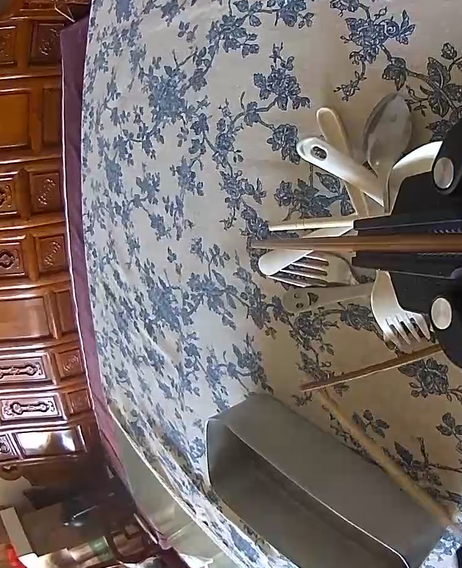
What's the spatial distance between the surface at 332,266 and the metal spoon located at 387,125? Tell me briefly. Around 3.7 inches, point to point.
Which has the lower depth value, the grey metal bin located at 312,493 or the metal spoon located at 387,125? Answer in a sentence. I'd say the metal spoon.
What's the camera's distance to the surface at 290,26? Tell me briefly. Depth: 8.4 inches.
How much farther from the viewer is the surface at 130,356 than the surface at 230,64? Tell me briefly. By about 13.2 inches.
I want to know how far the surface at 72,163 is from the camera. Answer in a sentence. The surface at 72,163 sits about 39.6 inches away.
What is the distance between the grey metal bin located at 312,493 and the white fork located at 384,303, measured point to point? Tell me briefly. Roughly 5.5 inches.
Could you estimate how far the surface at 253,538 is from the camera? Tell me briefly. 17.5 inches, roughly.
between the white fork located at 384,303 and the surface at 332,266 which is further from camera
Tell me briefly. Farther: the surface at 332,266
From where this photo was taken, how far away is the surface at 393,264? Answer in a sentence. It's about 3.7 inches away.
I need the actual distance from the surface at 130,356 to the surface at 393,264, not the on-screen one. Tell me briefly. Around 22.2 inches, point to point.
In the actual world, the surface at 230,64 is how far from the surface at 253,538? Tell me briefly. Close to 21.5 inches.
